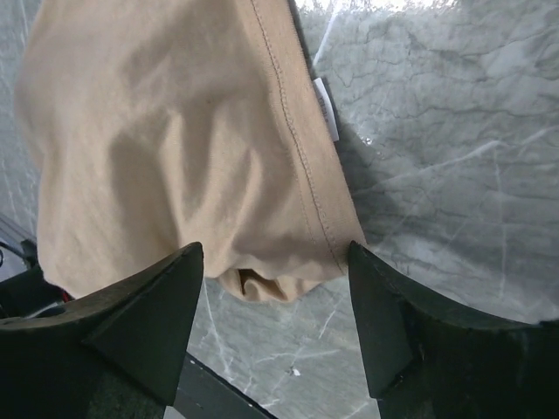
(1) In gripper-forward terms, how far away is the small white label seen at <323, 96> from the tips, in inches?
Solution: 2.5 in.
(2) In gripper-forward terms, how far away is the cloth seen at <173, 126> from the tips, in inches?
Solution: 1.9 in.
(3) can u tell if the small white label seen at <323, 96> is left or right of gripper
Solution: Right.
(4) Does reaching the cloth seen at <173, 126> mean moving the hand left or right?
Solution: Left.
